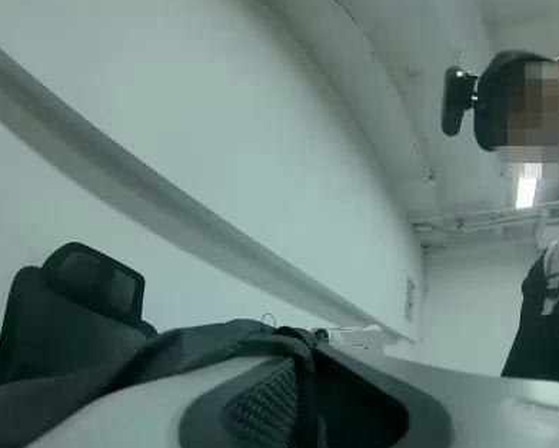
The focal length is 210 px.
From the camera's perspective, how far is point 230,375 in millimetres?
69

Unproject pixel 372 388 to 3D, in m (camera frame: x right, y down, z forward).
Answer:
(0.033, 0.059, 0.061)

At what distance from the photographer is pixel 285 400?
0.265ft

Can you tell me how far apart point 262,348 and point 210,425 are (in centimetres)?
4.9

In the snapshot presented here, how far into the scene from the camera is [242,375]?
0.231 ft

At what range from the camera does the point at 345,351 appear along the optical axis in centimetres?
8.8

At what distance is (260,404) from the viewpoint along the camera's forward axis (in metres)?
0.067

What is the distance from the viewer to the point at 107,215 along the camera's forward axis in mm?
736

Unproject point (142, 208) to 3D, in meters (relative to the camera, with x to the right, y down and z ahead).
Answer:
(-0.571, -0.074, 0.831)

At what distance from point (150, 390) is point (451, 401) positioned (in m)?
0.100

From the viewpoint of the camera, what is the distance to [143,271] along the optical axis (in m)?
0.798

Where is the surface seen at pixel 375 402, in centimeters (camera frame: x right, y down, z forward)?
(3.4, 6.4, 5.8)

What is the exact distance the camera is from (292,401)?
0.085 metres

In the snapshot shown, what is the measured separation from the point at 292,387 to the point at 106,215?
0.948m

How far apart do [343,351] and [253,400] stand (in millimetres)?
47

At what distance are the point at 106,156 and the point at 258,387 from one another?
3.384 ft

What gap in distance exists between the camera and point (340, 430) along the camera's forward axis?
0.241ft
